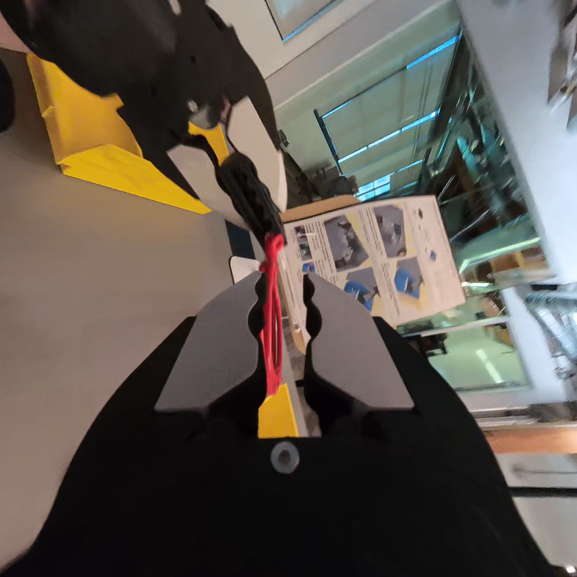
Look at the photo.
How much is the distance from the surface at (24,314) to the surface at (80,5)?
The distance of the surface at (24,314) from the surface at (80,5) is about 302 millimetres.

Please report the distance between the lens and the surface at (202,554).
From where the picture was taken, the surface at (202,554) is about 39 millimetres away.

For this image, is the camera closer to the surface at (548,222) or not, when compared with the surface at (24,314)?
no

Could you estimate how far the surface at (327,416) is from the camera?
From where the picture was taken, the surface at (327,416) is about 73 millimetres away.

Depth estimate for the surface at (132,229), please.
The camera is separated from the surface at (132,229) by 391 millimetres.

